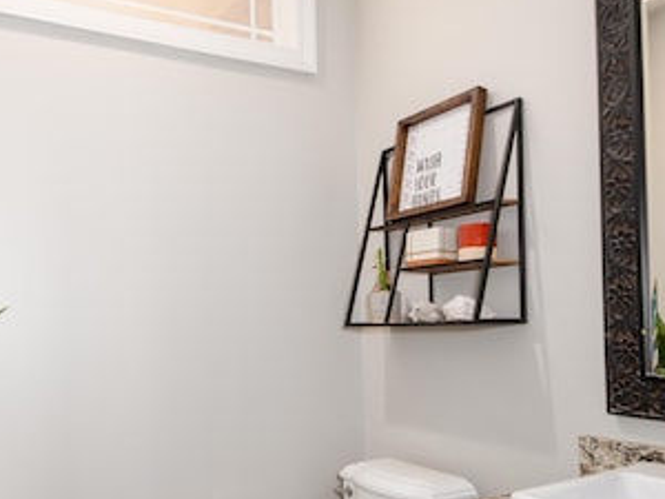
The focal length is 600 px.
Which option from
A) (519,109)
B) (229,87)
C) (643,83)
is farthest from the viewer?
(229,87)

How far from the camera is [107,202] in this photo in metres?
1.83

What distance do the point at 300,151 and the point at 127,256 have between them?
76 centimetres

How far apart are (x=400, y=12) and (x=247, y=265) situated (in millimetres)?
1026

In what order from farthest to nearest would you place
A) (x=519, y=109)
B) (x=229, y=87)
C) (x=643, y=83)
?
(x=229, y=87) > (x=519, y=109) > (x=643, y=83)

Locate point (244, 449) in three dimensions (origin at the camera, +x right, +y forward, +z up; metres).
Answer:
(-0.31, 2.00, -0.69)

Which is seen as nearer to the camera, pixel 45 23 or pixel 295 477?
pixel 45 23

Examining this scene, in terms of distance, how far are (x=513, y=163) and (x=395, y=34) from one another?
73 centimetres

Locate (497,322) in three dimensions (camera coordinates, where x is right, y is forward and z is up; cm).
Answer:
(43, 169, -20)

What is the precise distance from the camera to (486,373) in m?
1.83

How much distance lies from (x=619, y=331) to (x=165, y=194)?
1.34 m

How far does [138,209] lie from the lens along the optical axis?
188 centimetres

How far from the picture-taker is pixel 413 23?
2179 mm

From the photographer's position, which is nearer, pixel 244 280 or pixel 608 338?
pixel 608 338

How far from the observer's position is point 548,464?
164cm

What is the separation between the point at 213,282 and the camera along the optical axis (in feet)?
6.58

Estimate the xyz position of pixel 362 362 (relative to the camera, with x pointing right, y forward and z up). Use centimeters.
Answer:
(10, 231, -44)

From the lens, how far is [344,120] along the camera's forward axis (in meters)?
2.39

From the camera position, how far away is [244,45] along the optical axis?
2.13 m

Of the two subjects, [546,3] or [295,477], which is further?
[295,477]

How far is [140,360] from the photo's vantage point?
1.83 meters

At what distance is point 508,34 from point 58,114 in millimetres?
1330

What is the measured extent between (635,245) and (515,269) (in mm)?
347
